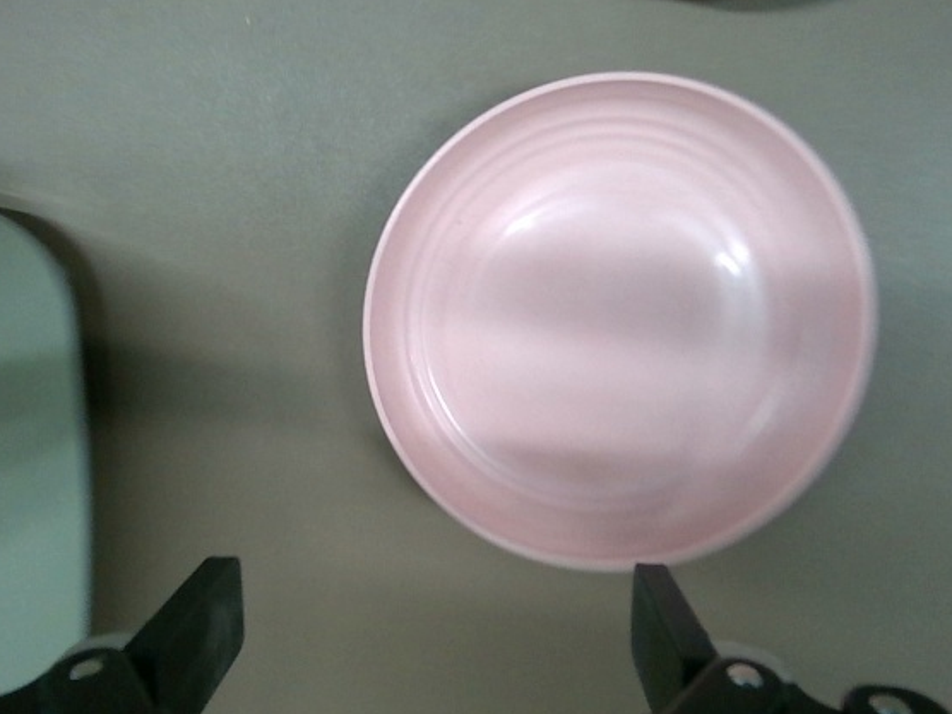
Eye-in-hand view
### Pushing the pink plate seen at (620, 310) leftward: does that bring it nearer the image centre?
Yes

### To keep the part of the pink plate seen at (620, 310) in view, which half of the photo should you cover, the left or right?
Left

